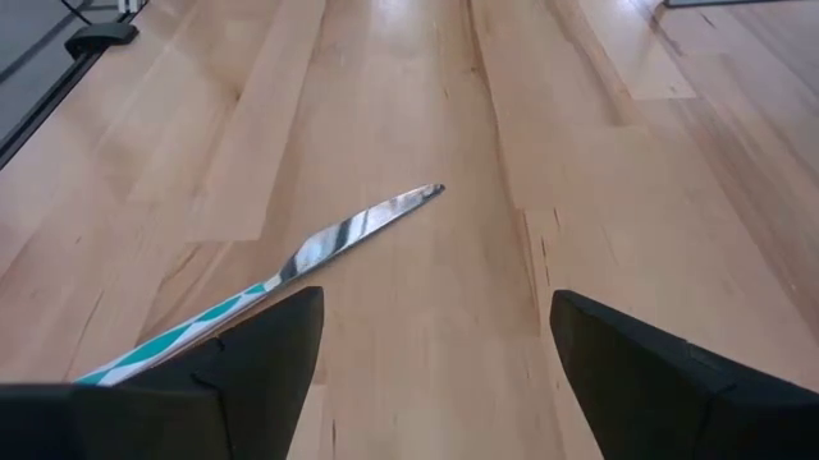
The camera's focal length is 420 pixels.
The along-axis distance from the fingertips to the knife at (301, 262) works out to 98 mm.
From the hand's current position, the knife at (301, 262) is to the left.
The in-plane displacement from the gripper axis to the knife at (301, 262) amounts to 64 mm to the left and 33 mm down.
